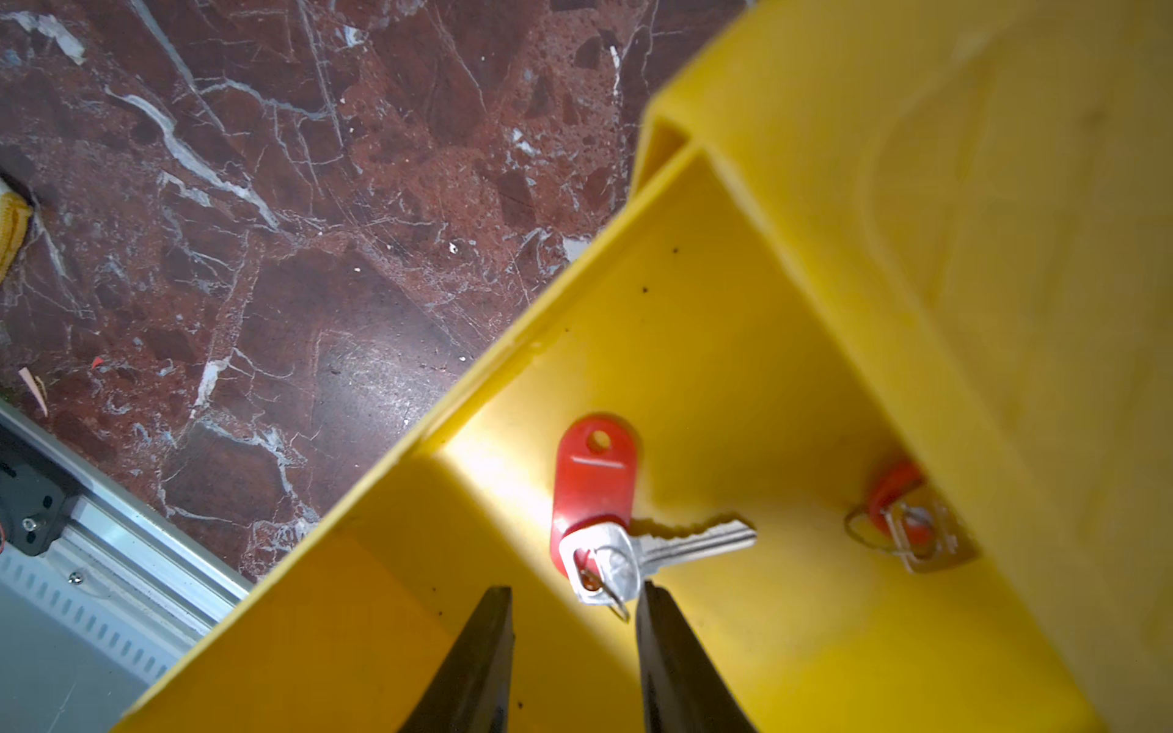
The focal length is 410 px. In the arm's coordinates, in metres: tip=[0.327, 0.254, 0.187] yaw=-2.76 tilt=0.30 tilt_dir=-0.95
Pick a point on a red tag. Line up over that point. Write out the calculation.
Red tag: at (596, 449)
Where the gripper would land: (581, 547)
Error right in the picture ≈ 0.004 m
Error up in the picture ≈ 0.026 m
Picture right, in the arm's axes = (cos(yaw), sin(yaw)) = (cos(-2.76), sin(-2.76)) = (-0.928, -0.372)
Picture up, in the arm's axes = (-sin(yaw), cos(yaw)) = (0.372, -0.928)
Move = error right × picture right + error up × picture up = 0.004 × (-0.928, -0.372) + 0.026 × (0.372, -0.928) = (0.006, -0.026) m
Goal = tip + move = (0.327, 0.254) + (0.006, -0.026) = (0.333, 0.228) m
Length of the move = √(0.006² + (-0.026)²) = 0.027 m
Already lined up (within 0.02 m)? 0.027 ≥ 0.02, so no
